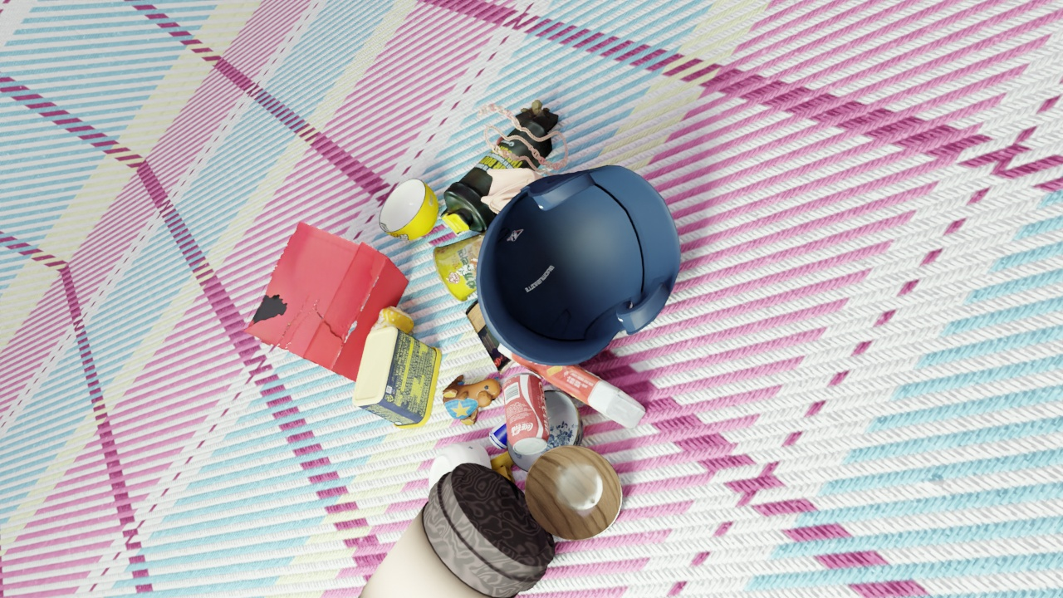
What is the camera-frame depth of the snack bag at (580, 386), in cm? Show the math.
Edge pixels: (500, 344), (635, 426)
True span parallel to the image plane ≈ 21.1 cm
Span in the image = √((635 - 500)² + (426 - 344)²) = 158 px
Focal length ≈ 760 px
Distance from the camera = focal length · true span / span in the image = 760 · 21.1 / 158 = 101.5 cm
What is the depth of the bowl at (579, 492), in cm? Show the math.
Edge pixels: (524, 492), (622, 492)
True span parallel to the image plane ≈ 12.0 cm
Span in the image = 622 - 524 = 98 px
Distance from the camera = focal length · true span / span in the image = 760 · 12.0 / 98 = 93.1 cm
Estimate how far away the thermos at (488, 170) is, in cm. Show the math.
Edge pixels: (556, 114), (450, 228)
True span parallel to the image plane ≈ 25.9 cm
Span in the image = √((556 - 450)² + (228 - 114)²) = 156 px
Distance from the camera = focal length · true span / span in the image = 760 · 25.9 / 156 = 126.2 cm
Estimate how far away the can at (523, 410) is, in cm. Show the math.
Edge pixels: (524, 373), (533, 457)
True span parallel to the image plane ≈ 11.0 cm
Span in the image = √((533 - 524)² + (457 - 373)²) = 84 px
Distance from the camera = focal length · true span / span in the image = 760 · 11.0 / 84 = 99.5 cm
